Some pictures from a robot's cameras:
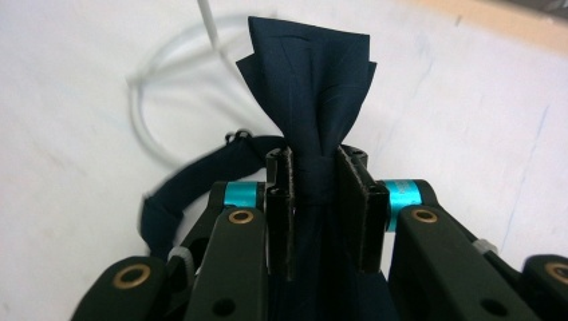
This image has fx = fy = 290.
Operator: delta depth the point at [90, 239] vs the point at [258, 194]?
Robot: 2.9 inches
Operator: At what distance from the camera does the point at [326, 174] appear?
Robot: 4.0 inches
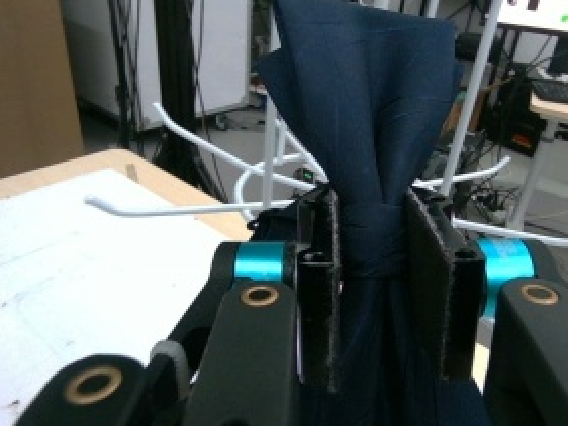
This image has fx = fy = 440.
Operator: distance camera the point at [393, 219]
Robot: 4.1 inches
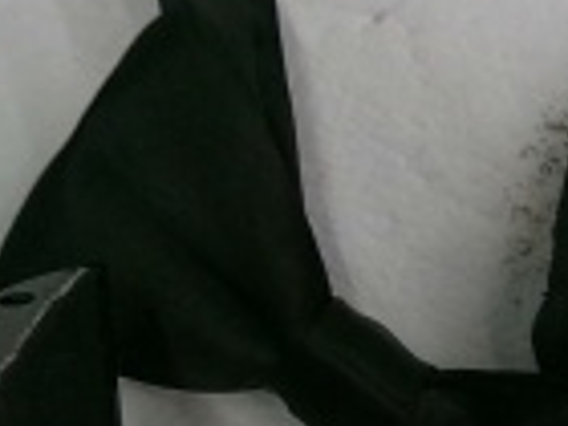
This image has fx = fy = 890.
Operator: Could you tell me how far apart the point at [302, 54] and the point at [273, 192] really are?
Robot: 1.3 inches
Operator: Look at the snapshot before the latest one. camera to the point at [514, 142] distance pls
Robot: 101.2 inches
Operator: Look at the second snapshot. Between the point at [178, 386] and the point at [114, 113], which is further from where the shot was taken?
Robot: the point at [114, 113]
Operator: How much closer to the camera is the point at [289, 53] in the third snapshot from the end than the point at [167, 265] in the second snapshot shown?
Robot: 14.8 inches
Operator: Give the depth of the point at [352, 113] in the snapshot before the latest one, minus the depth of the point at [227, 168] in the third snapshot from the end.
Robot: -2.5 inches
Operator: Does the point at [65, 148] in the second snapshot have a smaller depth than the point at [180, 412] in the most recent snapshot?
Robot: no
